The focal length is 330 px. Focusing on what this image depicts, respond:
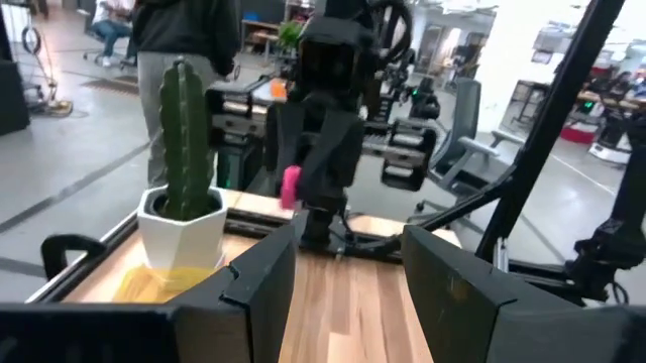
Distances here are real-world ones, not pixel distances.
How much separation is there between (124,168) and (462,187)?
2.534m

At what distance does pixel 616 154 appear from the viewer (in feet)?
16.105

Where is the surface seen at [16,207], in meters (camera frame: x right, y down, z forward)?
(-1.875, 0.140, 1.966)

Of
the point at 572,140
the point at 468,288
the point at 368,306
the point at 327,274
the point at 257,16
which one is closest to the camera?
the point at 468,288

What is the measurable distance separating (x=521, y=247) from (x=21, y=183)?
3.654 m

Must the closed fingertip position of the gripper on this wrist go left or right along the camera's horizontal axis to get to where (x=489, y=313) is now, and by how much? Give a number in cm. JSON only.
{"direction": "right", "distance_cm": 2.0}

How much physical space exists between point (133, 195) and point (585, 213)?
13.729 ft

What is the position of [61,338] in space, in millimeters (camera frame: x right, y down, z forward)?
(-28, 16, 34)

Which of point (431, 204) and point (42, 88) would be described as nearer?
point (431, 204)

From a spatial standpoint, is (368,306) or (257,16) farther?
(257,16)

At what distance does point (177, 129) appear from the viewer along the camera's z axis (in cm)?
47.5

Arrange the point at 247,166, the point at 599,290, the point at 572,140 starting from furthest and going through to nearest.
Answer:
the point at 572,140 → the point at 247,166 → the point at 599,290

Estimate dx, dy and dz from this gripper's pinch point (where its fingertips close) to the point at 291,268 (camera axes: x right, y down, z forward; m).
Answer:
(-0.020, 0.006, -0.013)

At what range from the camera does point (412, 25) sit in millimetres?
290

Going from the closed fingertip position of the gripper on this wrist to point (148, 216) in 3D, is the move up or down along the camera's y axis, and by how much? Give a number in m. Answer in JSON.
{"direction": "down", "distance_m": 0.028}

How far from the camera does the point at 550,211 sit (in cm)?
325.3

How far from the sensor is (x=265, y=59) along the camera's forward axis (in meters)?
5.326

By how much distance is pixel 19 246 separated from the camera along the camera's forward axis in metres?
1.688

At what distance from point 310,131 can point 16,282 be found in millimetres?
1933

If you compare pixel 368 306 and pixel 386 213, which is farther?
pixel 386 213

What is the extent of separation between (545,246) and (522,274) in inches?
92.70

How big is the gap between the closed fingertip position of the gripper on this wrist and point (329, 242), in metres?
0.591

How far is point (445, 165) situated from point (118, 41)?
542.7cm

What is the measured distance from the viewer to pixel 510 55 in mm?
4724

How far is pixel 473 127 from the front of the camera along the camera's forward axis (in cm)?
219.5

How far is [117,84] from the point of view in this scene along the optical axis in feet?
15.379

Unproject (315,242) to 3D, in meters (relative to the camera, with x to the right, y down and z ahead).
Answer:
(-0.020, 0.122, 0.687)
